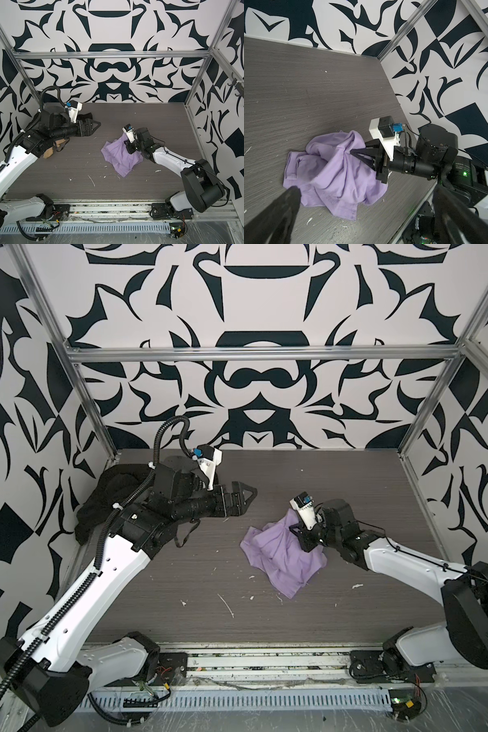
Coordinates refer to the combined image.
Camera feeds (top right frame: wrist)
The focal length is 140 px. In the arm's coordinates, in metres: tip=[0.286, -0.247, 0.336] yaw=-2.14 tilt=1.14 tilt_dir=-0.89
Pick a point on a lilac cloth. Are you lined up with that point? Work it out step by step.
Lilac cloth: pixel (333, 179)
Where the gripper would land if lowered vertically: (286, 207)
Error right in the image ≈ 0.069 m
Error up in the image ≈ 0.049 m
Image right, in the arm's axes = (cos(yaw), sin(yaw)) = (cos(-2.14), sin(-2.14)) = (-0.539, -0.842)
Image up, in the arm's axes = (-sin(yaw), cos(yaw)) = (0.842, -0.539)
Move = error right · image right + error up · image up = 0.069 · (-0.539, -0.842) + 0.049 · (0.842, -0.539) = (0.004, -0.085) m
New position = tip + move = (0.286, -0.247) + (0.004, -0.085) = (0.290, -0.332) m
Length of the move = √(0.004² + (-0.085)²) = 0.085 m
Lined up (within 0.02 m)? 0.085 ≥ 0.02, so no
